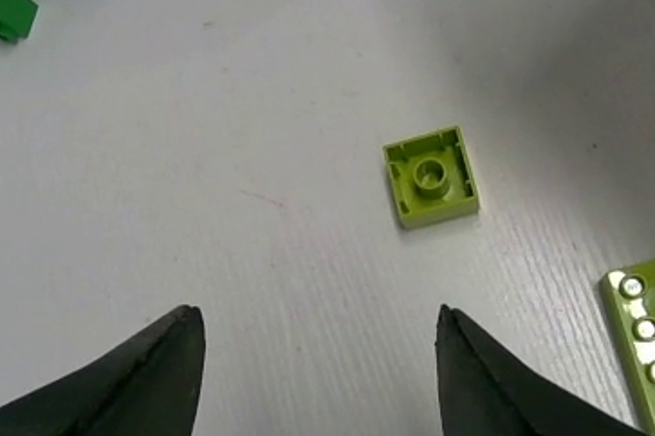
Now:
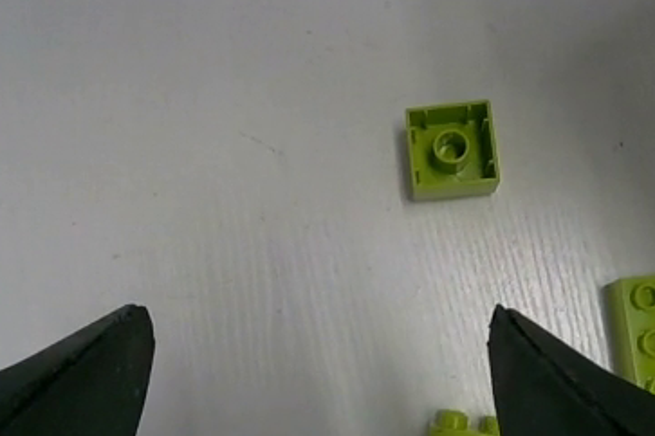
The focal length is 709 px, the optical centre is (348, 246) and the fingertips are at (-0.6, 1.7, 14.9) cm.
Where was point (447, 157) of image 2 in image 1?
[429, 184]
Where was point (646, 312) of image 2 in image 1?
[636, 300]
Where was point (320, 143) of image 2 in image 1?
[315, 189]
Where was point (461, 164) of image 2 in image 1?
[443, 189]
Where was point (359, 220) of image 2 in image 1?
[360, 254]
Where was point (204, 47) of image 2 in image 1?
[202, 120]
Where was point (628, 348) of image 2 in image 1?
[625, 337]
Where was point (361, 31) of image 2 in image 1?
[339, 82]
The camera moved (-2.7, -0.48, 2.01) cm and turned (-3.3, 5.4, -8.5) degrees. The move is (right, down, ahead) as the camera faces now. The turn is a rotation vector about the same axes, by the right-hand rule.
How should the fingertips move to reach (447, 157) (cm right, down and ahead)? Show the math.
Same point in image 1: (429, 184)
Lens distortion: small
Corrected for the turn = (429, 184) rotated by (3.3, -5.4, 8.5) degrees = (374, 151)
Shift in x = 374 - 447 = -73 px
Pixels from centre = 374 - 348 = 26 px
Depth = (focal length · move right - pixels from centre · move ahead) / shift = (709 · (-2.7) - 26 · 2.01) / (-73) = (-1914.3 - 52.26) / (-73) = -1966.56 / (-73) = 26.9 cm
Right of the camera = (x - centre x) · depth / focal length = (447 - 348) · 26.9 / 709 = 3.8 cm
Down from the camera = (y - centre y) · depth / focal length = (157 - 246) · 26.9 / 709 = -3.4 cm
From the fingertips = (right, down, depth) - fingertips = (3.8, -3.4, 26.9) - (-0.6, 1.7, 14.9) = (4.4, -5.1, 12.0) cm
Would closing now pinch that exact spot? no
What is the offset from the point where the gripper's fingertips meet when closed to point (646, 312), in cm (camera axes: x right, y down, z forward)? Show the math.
Same point in image 1: (636, 300)
Lens distortion: small
Corrected for the turn = (636, 300) rotated by (3.3, -5.4, 8.5) degrees = (552, 294)
Shift in x = 552 - 646 = -94 px
Pixels from centre = 552 - 348 = 204 px
Depth = (focal length · move right - pixels from centre · move ahead) / shift = (709 · (-2.7) - 204 · 2.01) / (-94) = (-1914.3 - 410.04) / (-94) = -2324.34 / (-94) = 24.7 cm
Right of the camera = (x - centre x) · depth / focal length = (646 - 348) · 24.7 / 709 = 10.4 cm
Down from the camera = (y - centre y) · depth / focal length = (312 - 246) · 24.7 / 709 = 2.3 cm
From the fingertips = (right, down, depth) - fingertips = (10.4, 2.3, 24.7) - (-0.6, 1.7, 14.9) = (11.0, 0.6, 9.8) cm
Would closing now pinch that exact spot? no
